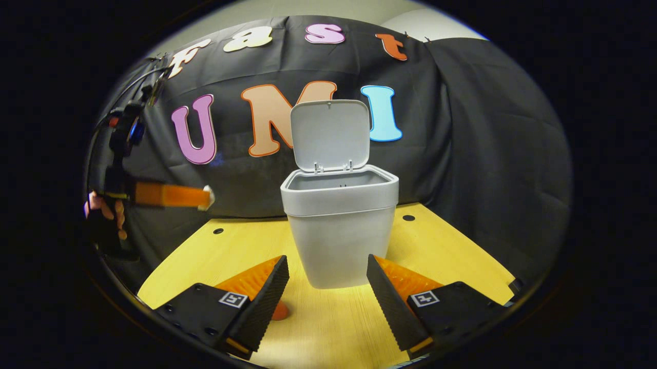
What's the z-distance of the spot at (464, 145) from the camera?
56.3 centimetres
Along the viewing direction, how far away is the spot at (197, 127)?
42.0 centimetres
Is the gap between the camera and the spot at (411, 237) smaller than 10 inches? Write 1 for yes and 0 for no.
0
